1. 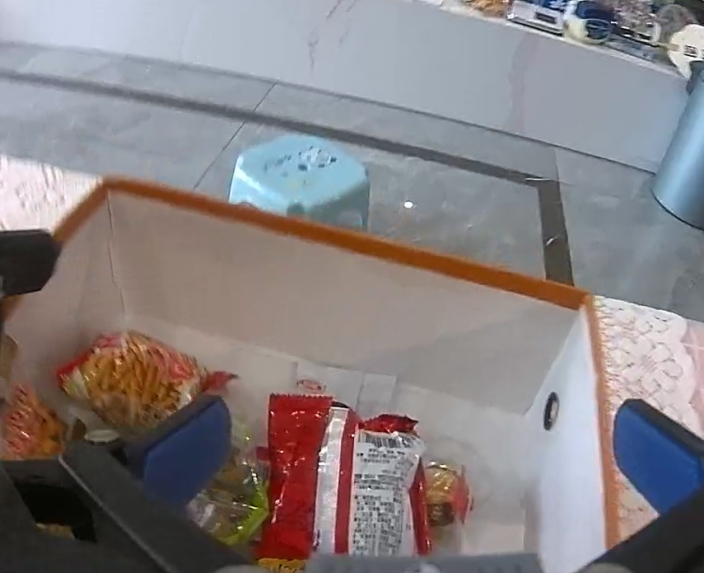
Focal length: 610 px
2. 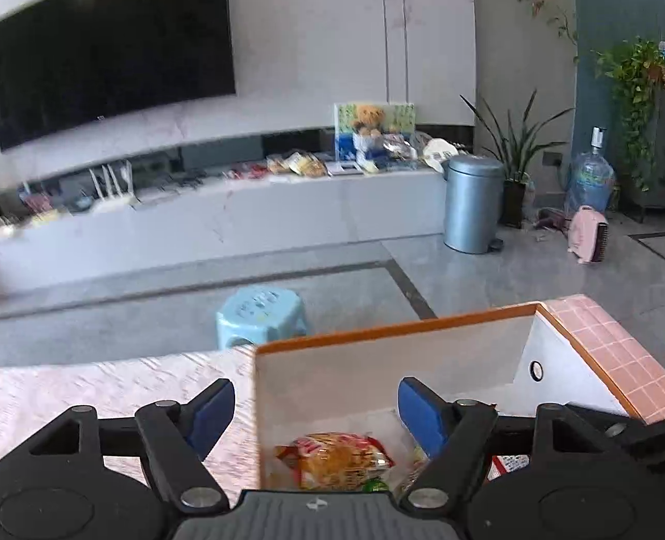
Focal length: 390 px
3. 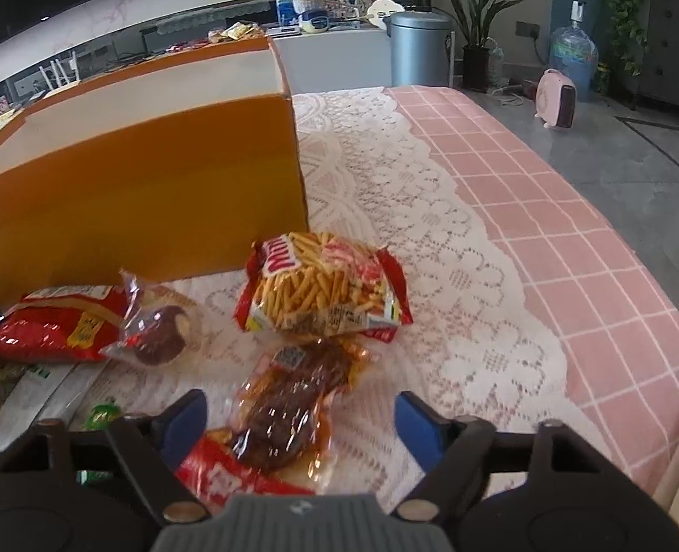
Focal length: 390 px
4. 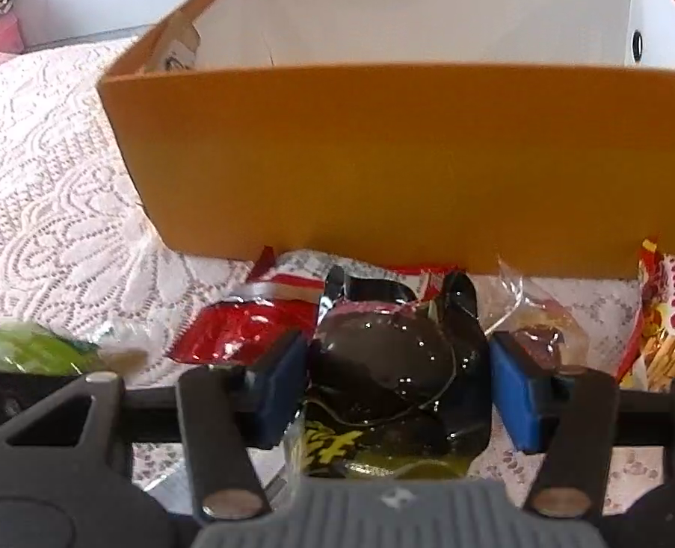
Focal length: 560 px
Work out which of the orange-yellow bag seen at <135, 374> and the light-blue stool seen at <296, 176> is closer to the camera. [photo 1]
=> the orange-yellow bag
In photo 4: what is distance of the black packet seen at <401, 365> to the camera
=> 13.0 cm
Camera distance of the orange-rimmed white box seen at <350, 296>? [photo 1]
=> 35.9 cm
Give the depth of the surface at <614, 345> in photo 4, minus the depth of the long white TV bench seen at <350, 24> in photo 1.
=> -127.5 cm
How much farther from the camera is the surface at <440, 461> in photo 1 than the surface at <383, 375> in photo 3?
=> 12.8 cm
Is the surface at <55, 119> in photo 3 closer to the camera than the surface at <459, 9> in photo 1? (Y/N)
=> Y
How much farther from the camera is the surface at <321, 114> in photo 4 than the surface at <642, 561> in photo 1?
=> 16.6 cm
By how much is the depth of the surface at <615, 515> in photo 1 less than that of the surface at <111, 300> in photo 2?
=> 117.4 cm
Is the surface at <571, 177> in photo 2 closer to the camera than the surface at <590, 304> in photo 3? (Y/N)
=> N
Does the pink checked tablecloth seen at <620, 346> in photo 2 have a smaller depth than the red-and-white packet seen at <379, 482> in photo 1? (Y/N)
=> N
